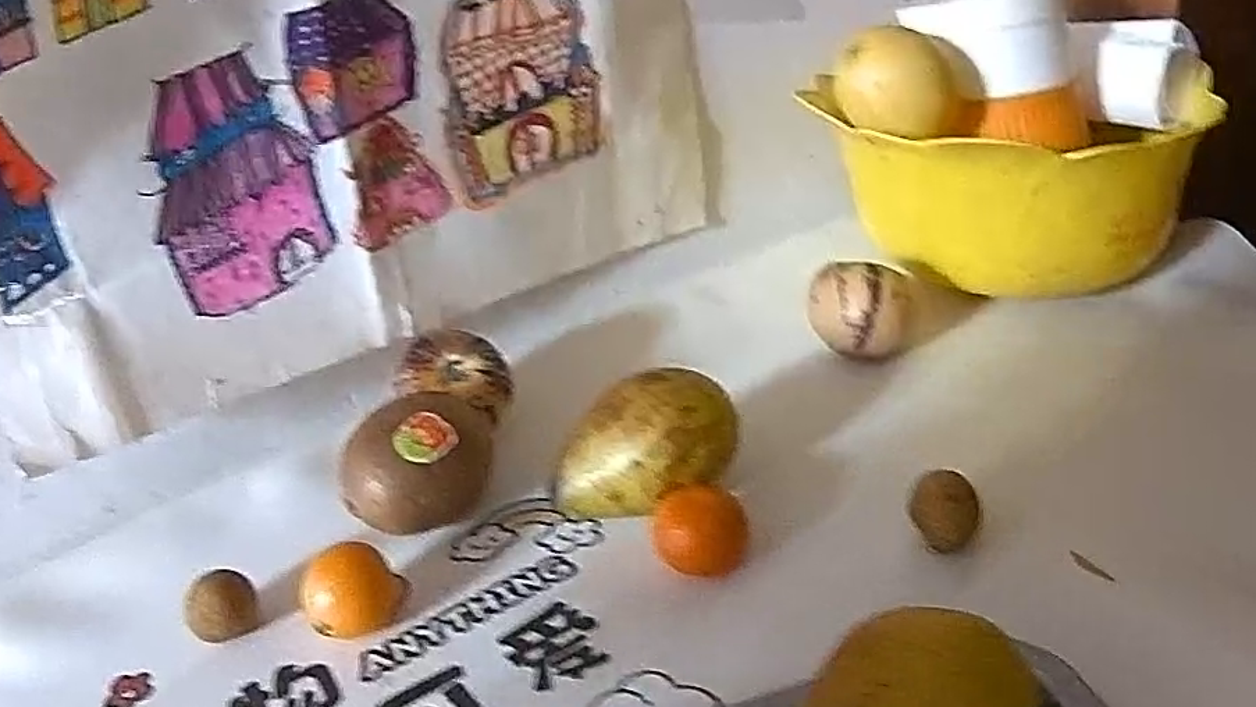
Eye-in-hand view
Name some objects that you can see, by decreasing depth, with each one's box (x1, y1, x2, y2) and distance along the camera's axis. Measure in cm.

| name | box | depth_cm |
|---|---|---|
| yellow plastic bowl | [797, 74, 1227, 298] | 44.7 |
| colorful house drawing | [349, 117, 453, 253] | 44.3 |
| yellow round fruit | [832, 25, 964, 139] | 41.7 |
| colorful house drawing | [149, 51, 337, 317] | 41.0 |
| brown kiwi | [339, 391, 494, 536] | 37.9 |
| yellow green pear | [554, 367, 740, 519] | 36.8 |
| small orange fruit | [652, 484, 750, 578] | 35.9 |
| small orange fruit | [299, 540, 403, 639] | 34.9 |

